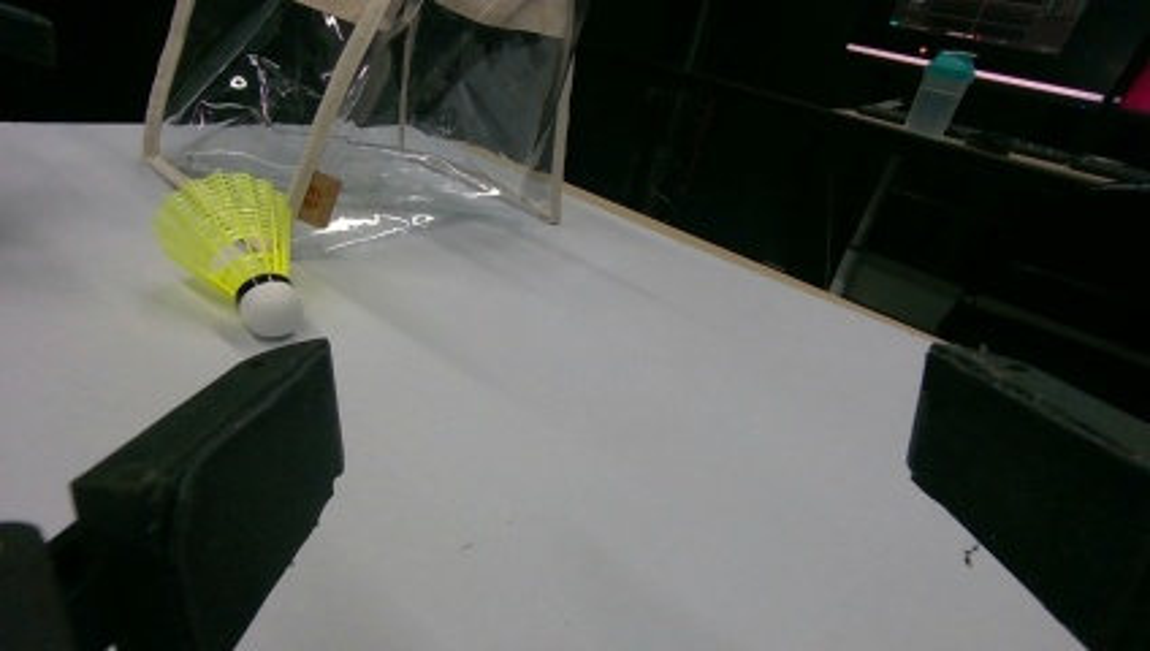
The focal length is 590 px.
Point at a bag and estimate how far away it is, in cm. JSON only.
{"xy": [386, 101], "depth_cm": 40.5}
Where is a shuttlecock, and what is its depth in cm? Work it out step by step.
Pixel: (226, 215)
Endpoints: (181, 186), (292, 285)
Size in pixels = √((292 - 181)² + (285 - 186)²) = 149 px
True size ≈ 7.5 cm
Distance = focal length · true size / size in pixels = 590 · 7.5 / 149 = 29.7 cm
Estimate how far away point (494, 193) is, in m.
0.51
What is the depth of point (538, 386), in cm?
29.1
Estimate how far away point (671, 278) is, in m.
0.46
